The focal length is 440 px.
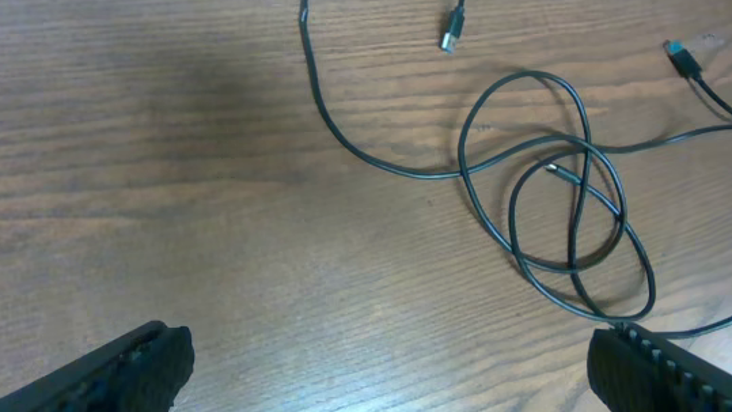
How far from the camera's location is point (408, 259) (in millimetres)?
301

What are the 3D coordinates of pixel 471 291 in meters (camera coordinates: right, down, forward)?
(0.074, 0.059, 0.305)

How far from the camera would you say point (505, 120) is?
34.4cm

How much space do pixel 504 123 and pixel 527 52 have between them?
0.075 metres

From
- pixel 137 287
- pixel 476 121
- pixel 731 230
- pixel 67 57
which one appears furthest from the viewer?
pixel 731 230

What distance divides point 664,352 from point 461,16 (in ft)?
1.072

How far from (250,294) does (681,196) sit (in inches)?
14.23

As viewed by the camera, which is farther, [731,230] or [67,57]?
[731,230]

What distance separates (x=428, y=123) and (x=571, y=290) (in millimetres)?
164

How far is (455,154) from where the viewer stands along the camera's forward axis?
0.328m

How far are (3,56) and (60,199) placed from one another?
98 millimetres

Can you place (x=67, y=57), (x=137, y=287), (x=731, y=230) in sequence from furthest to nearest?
(x=731, y=230), (x=67, y=57), (x=137, y=287)

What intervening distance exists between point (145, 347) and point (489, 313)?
10.18 inches

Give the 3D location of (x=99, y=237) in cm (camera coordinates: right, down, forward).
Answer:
(-15.4, 1.8, 26.5)

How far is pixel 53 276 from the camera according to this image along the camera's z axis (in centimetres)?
25.6

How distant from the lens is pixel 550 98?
1.179ft

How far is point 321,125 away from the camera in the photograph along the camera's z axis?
310 millimetres

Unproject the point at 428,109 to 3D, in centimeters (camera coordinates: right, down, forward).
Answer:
(4.8, -7.3, 33.2)

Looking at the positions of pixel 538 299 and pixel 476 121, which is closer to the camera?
pixel 538 299

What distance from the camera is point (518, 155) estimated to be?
339 millimetres

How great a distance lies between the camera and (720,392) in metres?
0.062

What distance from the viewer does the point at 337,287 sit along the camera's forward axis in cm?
28.7

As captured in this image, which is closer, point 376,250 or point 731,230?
point 376,250
